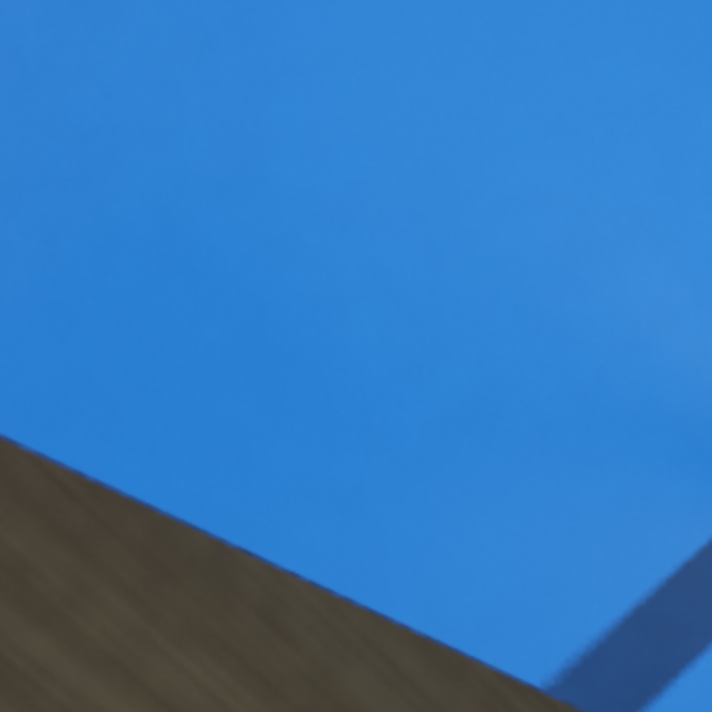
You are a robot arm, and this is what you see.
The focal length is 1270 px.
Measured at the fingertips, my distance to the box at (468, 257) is 1.3 inches.
